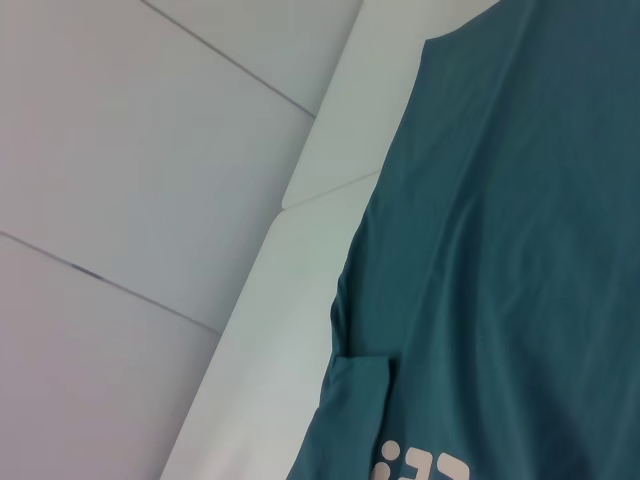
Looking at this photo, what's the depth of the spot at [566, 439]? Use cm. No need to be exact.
Approx. 32 cm
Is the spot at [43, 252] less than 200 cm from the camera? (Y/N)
Y
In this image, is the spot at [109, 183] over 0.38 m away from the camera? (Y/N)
Y
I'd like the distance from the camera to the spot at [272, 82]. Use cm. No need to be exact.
Approx. 100 cm
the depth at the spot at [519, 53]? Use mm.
Approx. 540 mm
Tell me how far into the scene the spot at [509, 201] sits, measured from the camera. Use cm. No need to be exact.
Approx. 46 cm
